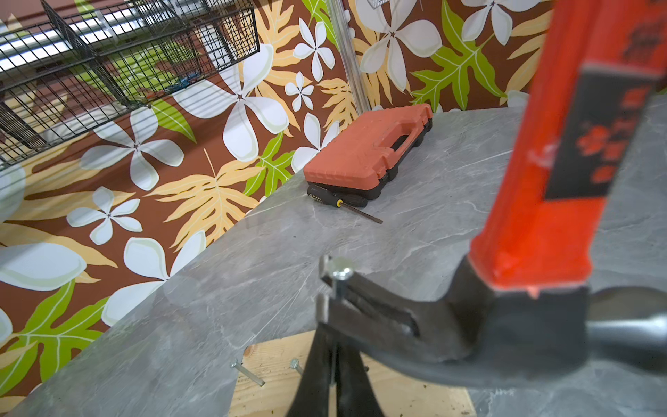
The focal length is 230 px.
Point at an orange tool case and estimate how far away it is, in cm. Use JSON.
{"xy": [355, 165], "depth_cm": 43.0}
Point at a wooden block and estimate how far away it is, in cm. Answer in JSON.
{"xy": [408, 397], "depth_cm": 17.4}
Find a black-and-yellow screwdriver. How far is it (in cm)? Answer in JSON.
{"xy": [320, 194], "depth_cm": 47.0}
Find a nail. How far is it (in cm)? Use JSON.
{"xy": [255, 379], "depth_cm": 22.1}
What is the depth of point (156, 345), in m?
0.363
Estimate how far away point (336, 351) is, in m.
0.078
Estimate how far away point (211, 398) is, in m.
0.269
